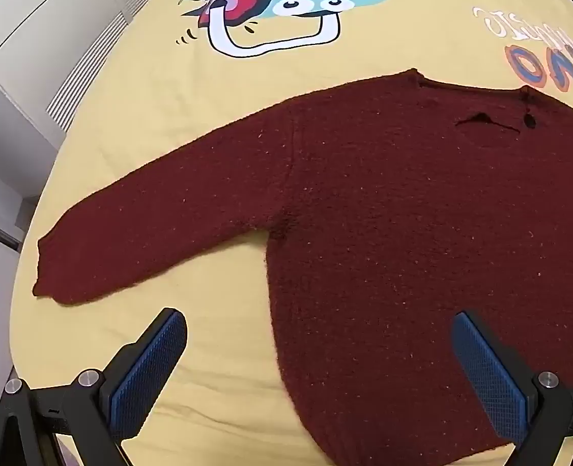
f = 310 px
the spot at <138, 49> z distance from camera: 54 cm.
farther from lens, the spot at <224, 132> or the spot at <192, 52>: The spot at <192, 52>.
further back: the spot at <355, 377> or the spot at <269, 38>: The spot at <269, 38>.
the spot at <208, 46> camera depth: 47 cm.
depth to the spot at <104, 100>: 49 cm.
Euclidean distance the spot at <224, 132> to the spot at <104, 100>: 33 cm.
